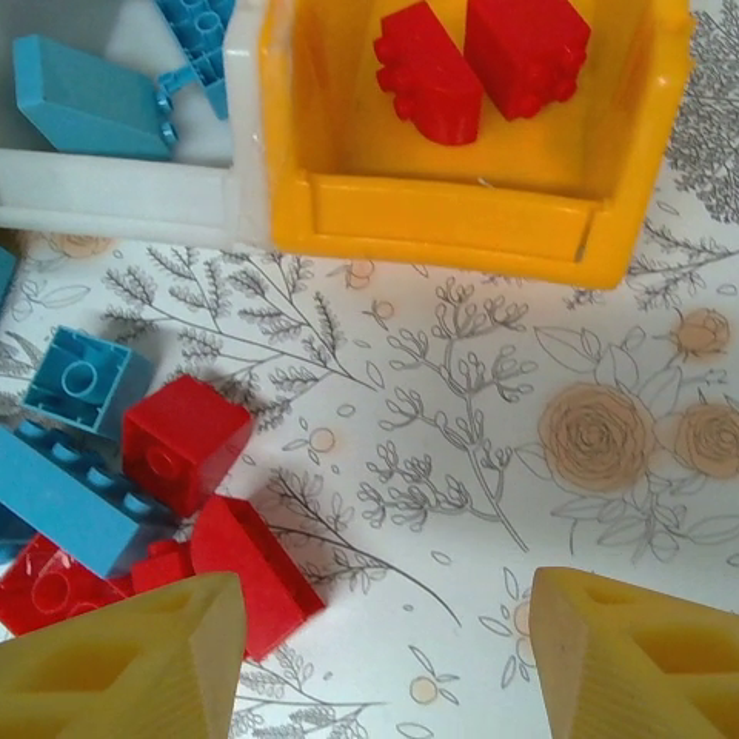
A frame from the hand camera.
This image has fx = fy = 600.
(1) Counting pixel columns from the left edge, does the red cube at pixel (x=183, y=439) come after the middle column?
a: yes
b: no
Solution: b
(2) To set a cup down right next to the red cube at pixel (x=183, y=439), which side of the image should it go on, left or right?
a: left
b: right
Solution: a
